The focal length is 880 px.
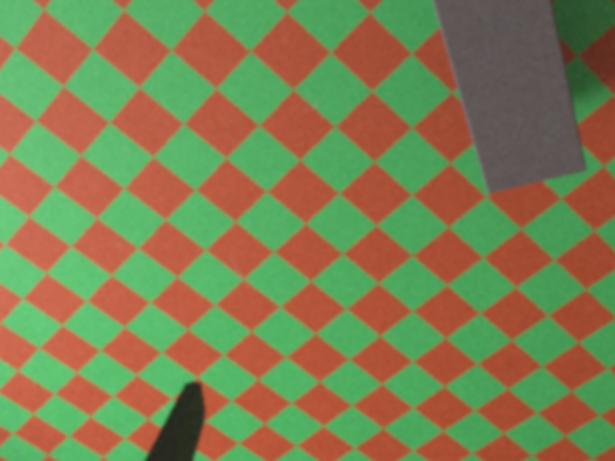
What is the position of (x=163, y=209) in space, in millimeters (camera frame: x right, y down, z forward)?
(-70, -10, 441)

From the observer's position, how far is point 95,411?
527mm

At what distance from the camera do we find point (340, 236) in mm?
433

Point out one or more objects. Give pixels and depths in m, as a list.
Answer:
- block (500,38): 0.304 m

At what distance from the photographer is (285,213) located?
43.1 centimetres

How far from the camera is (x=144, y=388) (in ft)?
1.68

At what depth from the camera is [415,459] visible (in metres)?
0.51

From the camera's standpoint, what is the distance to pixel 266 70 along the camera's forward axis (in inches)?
15.43

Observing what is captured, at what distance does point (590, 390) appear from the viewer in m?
0.46

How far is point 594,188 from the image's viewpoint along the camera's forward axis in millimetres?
397
